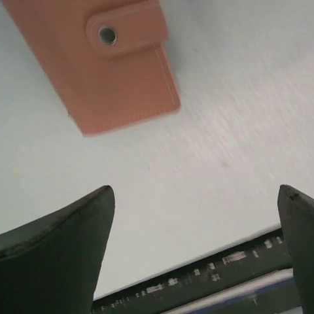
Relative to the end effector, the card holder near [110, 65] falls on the left.
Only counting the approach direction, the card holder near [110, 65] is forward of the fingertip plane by 6 centimetres.
